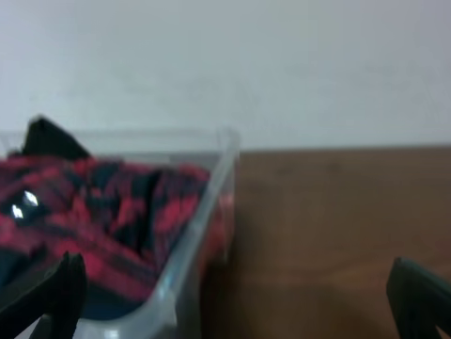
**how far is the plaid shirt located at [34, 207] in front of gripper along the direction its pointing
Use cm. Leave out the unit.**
14.0

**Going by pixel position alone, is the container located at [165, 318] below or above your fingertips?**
below

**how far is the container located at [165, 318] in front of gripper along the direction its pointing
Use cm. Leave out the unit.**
3.1

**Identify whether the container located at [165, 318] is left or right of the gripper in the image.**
left

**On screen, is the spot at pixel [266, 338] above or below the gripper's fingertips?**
below

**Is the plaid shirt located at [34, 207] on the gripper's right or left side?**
left

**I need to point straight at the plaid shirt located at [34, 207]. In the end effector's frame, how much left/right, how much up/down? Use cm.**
16.8 to the left, then 6.2 down

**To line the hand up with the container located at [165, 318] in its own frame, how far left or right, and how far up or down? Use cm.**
3.4 to the left, then 5.6 down

